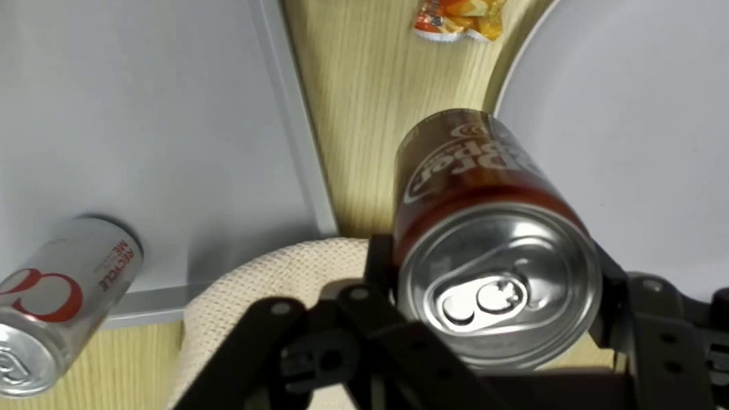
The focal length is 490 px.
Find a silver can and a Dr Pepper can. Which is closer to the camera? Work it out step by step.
Silver can: at (28, 326), depth ≈ 25.0 cm
Dr Pepper can: at (494, 248), depth ≈ 13.1 cm
Comparison: 13.1 < 25.0
Answer: Dr Pepper can
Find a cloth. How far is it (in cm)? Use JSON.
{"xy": [290, 274], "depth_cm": 31.6}
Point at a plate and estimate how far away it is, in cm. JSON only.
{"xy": [657, 109], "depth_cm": 29.6}
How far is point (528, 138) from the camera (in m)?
0.303
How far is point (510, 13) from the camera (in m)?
0.273
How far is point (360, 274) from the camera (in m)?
0.323
